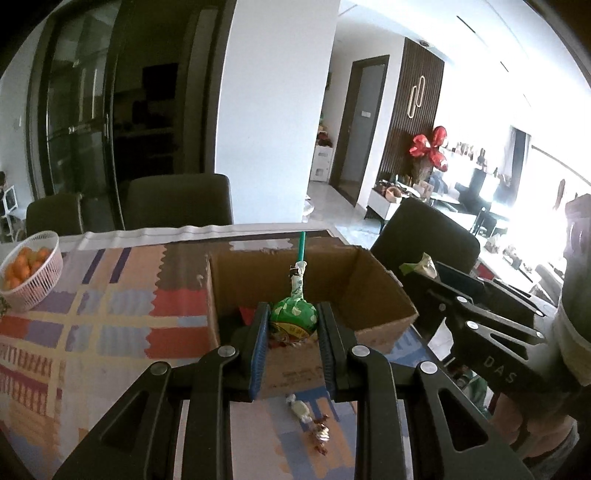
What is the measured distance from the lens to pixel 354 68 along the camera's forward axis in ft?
8.210

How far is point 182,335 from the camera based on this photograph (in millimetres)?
327

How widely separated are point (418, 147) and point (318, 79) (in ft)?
5.418

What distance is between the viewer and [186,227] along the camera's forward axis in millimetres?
595

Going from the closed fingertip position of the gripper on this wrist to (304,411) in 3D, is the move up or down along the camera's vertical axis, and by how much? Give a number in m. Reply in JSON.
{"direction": "down", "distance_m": 0.180}

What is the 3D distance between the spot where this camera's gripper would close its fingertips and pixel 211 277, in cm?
17.1

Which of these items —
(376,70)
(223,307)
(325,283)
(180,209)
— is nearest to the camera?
(223,307)

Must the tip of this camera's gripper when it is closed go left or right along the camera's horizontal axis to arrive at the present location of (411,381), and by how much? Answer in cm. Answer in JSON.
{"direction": "right", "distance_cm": 4.1}

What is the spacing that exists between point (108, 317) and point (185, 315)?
164mm

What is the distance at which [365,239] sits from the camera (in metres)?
2.254

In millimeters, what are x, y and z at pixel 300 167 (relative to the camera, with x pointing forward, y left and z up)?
(1375, -46, 532)

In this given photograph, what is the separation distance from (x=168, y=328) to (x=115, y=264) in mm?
252

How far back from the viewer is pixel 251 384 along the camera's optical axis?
65 mm

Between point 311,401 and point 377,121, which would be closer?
point 311,401

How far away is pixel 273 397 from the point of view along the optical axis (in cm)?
27.1

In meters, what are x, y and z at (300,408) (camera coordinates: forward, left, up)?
(0.255, -0.011, -0.212)

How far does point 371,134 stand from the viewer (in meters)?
2.377

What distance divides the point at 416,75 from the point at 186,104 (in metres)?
2.350

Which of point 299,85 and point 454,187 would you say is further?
point 454,187

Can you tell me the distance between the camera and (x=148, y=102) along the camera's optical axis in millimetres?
1009

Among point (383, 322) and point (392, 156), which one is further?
point (392, 156)

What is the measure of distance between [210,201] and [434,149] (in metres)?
2.578

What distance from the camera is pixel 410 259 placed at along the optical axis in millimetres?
741

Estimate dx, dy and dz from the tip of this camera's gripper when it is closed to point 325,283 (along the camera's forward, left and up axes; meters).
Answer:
(0.234, -0.053, -0.018)

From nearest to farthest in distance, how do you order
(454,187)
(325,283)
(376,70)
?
(325,283) → (376,70) → (454,187)

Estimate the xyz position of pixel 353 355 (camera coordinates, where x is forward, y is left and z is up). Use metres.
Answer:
(0.073, -0.022, -0.037)

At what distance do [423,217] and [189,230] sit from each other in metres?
0.779
